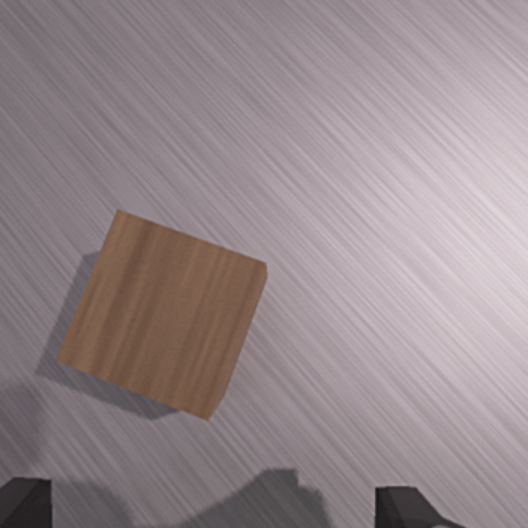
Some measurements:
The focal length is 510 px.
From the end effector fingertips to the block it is 4.7 centimetres.
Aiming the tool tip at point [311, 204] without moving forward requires 2.7 centimetres to the right and 7.1 centimetres up.
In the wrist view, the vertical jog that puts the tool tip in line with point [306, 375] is 1.8 centimetres up.
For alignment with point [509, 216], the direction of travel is right.
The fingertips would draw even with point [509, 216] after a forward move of 5.6 centimetres.
